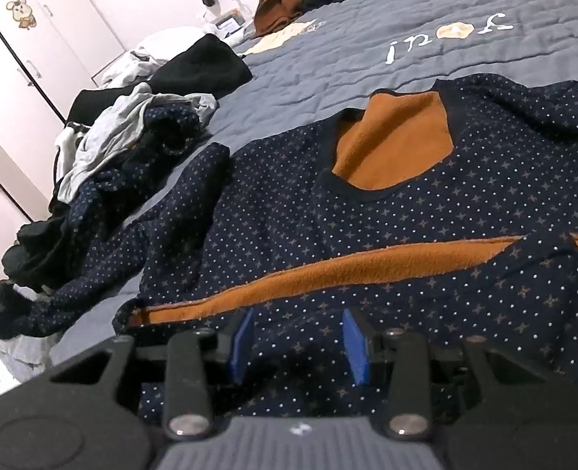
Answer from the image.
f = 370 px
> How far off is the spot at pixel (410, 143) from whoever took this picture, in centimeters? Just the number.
30
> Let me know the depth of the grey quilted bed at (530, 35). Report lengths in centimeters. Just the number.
35
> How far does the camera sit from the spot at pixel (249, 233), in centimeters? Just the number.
31
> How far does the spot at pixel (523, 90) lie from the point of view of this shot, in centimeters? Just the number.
24
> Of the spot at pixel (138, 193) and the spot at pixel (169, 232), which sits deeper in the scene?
spot at pixel (138, 193)
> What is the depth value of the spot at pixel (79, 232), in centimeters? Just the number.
43
